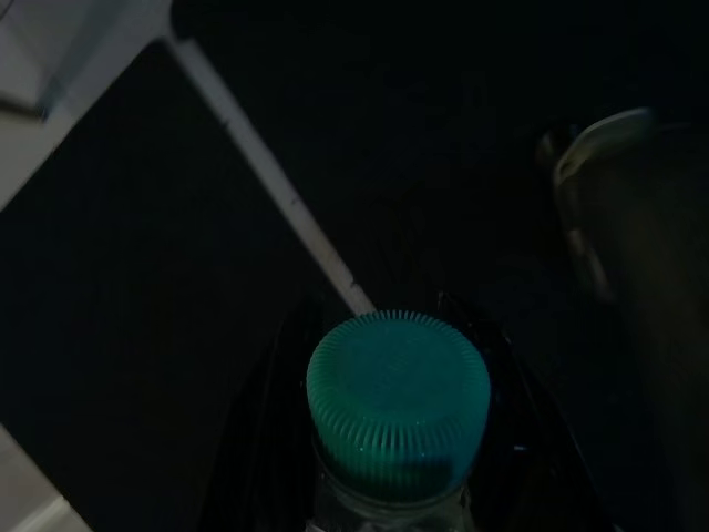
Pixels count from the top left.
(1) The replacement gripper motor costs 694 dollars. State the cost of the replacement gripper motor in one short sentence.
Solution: The replacement gripper motor costs 694 dollars.
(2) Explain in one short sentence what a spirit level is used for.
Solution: A spirit level is used to check whether a surface is perfectly horizontal or vertical.
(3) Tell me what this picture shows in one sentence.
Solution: A dim view from above shows a clear container with a ribbed teal cap between dark gripper fingers, with a dark surface crossed by a pale strip behind it.
(4) Which of the two, point x=310, y=186 or point x=427, y=377, is further from the camera?
Solution: Of point x=310, y=186 and point x=427, y=377, the one with the larger depth is point x=310, y=186.
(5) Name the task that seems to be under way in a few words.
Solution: Gripping a capped bottle
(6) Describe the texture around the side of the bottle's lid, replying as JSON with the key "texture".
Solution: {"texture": "fine vertical ridges"}
